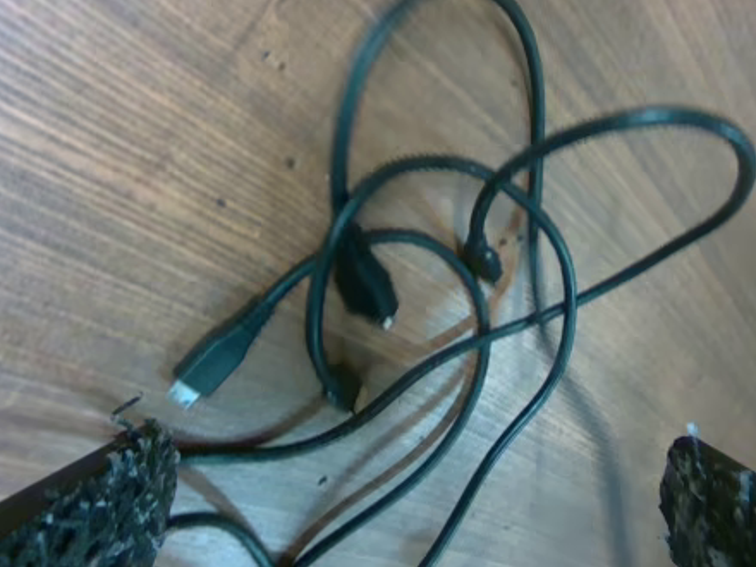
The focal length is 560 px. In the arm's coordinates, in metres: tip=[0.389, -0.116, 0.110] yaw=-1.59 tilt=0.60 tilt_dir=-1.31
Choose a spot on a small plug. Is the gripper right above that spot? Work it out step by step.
Small plug: pixel (363, 280)
Spot straight below the gripper: (228, 270)
Error right in the image: about 0.049 m
Error up in the image: about -0.011 m
Image right, in the arm's axes = (cos(yaw), sin(yaw)) = (cos(-1.59), sin(-1.59)) = (-0.019, -1.000)
Image up, in the arm's axes = (-sin(yaw), cos(yaw)) = (1.000, -0.019)
Move = error right * image right + error up * image up = 0.049 * (-0.019, -1.000) + (-0.011) * (1.000, -0.019) = (-0.012, -0.049) m
New position = tip + move = (0.389, -0.116) + (-0.012, -0.049) = (0.377, -0.165) m
Distance to move = sqrt((-0.012)^2 + (-0.049)^2) = 0.050 m
Lined up (within 0.02 m)? 0.050 >= 0.02, so no
